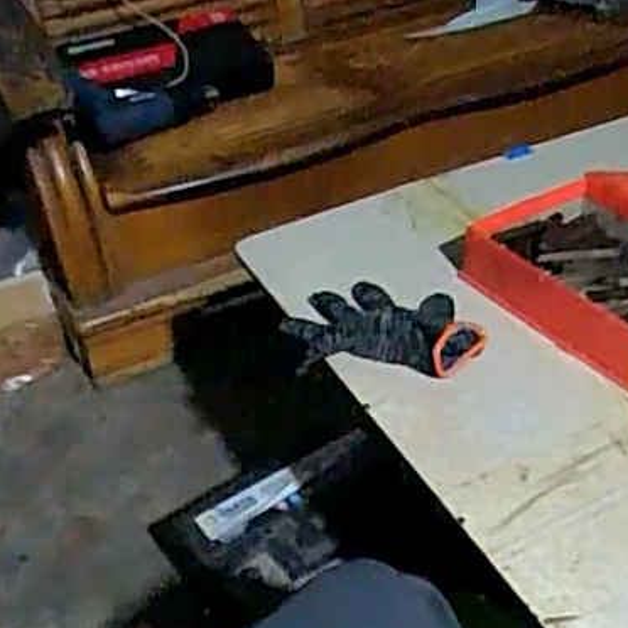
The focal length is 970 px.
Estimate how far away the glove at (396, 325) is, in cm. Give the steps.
Opposite edges: (280, 324), (485, 336)
True span ≈ 17.4 cm
Span in pixels = √((485 − 280)² + (336 − 324)²) = 205 px
Distance from the camera = focal length × true span ÷ span in pixels = 970 × 17.4 ÷ 205 = 82.3 cm
